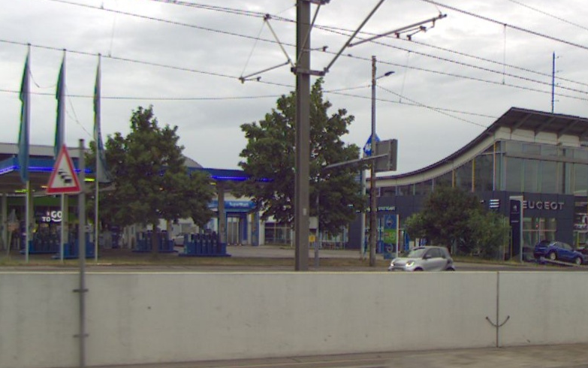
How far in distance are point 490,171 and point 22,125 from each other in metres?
38.3

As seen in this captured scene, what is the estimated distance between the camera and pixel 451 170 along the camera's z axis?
59.0m

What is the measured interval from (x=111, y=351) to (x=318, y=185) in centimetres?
3221

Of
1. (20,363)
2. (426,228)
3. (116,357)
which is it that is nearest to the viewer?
(20,363)

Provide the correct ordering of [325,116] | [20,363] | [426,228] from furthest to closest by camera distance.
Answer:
[426,228], [325,116], [20,363]

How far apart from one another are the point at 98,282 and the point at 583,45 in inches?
354

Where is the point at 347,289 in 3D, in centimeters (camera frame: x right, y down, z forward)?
(98, 188, 1354)

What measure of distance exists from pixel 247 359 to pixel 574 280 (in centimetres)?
893

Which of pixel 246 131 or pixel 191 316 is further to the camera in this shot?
pixel 246 131

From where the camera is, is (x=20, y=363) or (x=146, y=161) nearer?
(x=20, y=363)

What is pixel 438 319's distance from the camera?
14.7m

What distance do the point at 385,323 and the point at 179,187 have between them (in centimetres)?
2701

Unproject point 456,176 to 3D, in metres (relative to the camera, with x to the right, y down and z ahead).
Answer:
(12.82, -0.57, 58.89)

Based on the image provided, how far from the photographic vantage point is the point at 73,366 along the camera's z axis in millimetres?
10386

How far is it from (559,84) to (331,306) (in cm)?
1024

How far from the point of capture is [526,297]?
52.7 feet

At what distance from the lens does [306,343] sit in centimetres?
1303

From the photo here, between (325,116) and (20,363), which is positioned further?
(325,116)

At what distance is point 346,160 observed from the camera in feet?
139

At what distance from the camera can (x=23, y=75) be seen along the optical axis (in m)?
35.6

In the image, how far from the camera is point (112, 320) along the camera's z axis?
11.2 metres

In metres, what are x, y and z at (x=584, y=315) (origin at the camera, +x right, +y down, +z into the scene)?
(6.78, 2.94, 17.10)

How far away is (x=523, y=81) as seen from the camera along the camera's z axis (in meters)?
3.55
